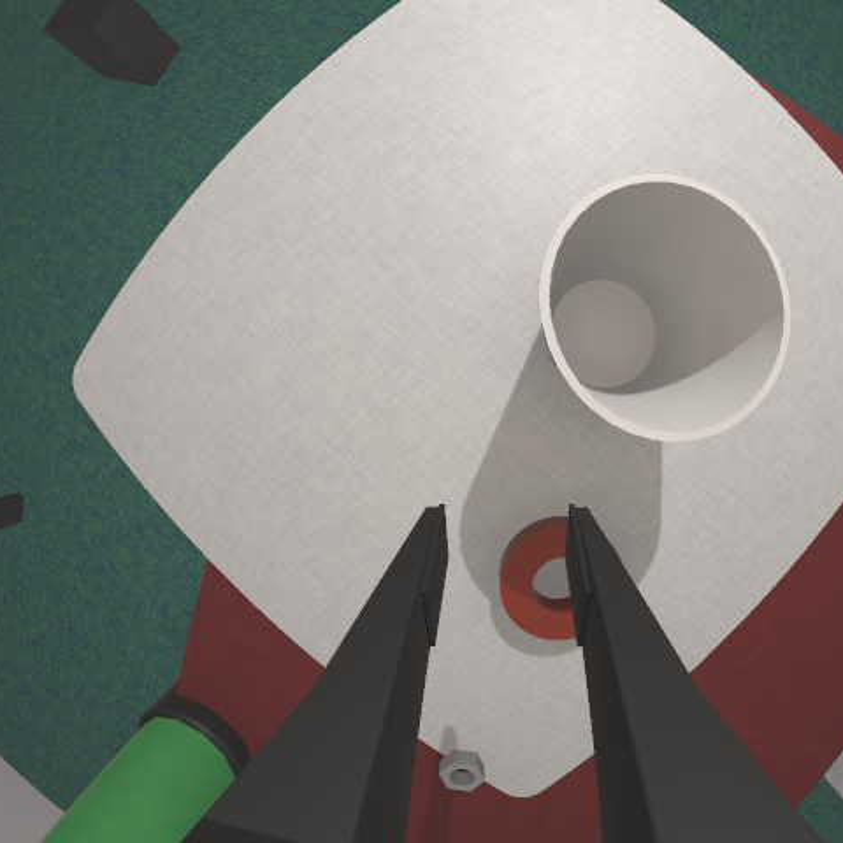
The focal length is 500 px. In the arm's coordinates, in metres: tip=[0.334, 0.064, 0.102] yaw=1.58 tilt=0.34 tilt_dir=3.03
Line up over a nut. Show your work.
Nut: pixel (459, 777)
Going straight down, the gripper lands at: (495, 451)
Offset right in the picture ~ -0.024 m
Offset up in the picture ~ -0.217 m
Picture right, in the arm's axes = (cos(yaw), sin(yaw)) = (cos(1.58), sin(1.58)) = (-0.009, 1.000)
Picture up, in the arm's axes = (-sin(yaw), cos(yaw)) = (-1.000, -0.009)
Move = offset right * picture right + offset up * picture up = -0.024 * (-0.009, 1.000) + (-0.217) * (-1.000, -0.009) = (0.217, -0.022) m
Target = tip + move = (0.334, 0.064) + (0.217, -0.022) = (0.551, 0.042) m
Distance to move = sqrt(0.217**2 + (-0.022)**2) = 0.218 m
Lined up to begin with (within 0.02 m)? 0.218 >= 0.02, so no
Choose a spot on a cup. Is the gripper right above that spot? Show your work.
Cup: pixel (664, 308)
Going straight down, the gripper lands at: (495, 451)
Offset right in the picture ~ 0.085 m
Offset up in the picture ~ 0.073 m
Picture right, in the arm's axes = (cos(yaw), sin(yaw)) = (cos(1.58), sin(1.58)) = (-0.009, 1.000)
Picture up, in the arm's axes = (-sin(yaw), cos(yaw)) = (-1.000, -0.009)
Move = offset right * picture right + offset up * picture up = 0.085 * (-0.009, 1.000) + 0.073 * (-1.000, -0.009) = (-0.074, 0.084) m
Target = tip + move = (0.334, 0.064) + (-0.074, 0.084) = (0.260, 0.148) m
Distance to move = sqrt((-0.074)**2 + 0.084**2) = 0.112 m
Lined up (within 0.02 m)? 0.112 >= 0.02, so no
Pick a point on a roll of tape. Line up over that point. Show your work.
Roll of tape: pixel (520, 573)
Going straight down, the gripper lands at: (495, 451)
Offset right in the picture ~ 0.012 m
Offset up in the picture ~ -0.060 m
Picture right, in the arm's axes = (cos(yaw), sin(yaw)) = (cos(1.58), sin(1.58)) = (-0.009, 1.000)
Picture up, in the arm's axes = (-sin(yaw), cos(yaw)) = (-1.000, -0.009)
Move = offset right * picture right + offset up * picture up = 0.012 * (-0.009, 1.000) + (-0.060) * (-1.000, -0.009) = (0.060, 0.013) m
Target = tip + move = (0.334, 0.064) + (0.060, 0.013) = (0.394, 0.077) m
Distance to move = sqrt(0.060**2 + 0.013**2) = 0.061 m
Lined up to begin with (within 0.02 m)? 0.061 >= 0.02, so no
